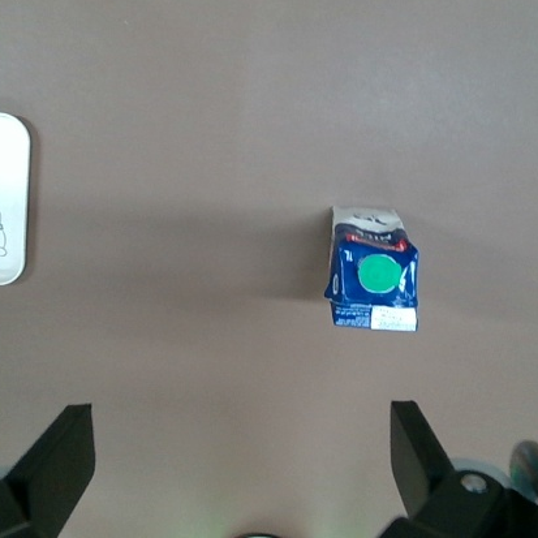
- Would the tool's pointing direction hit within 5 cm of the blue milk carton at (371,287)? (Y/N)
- N
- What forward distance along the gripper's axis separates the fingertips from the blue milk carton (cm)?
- about 25.9 cm
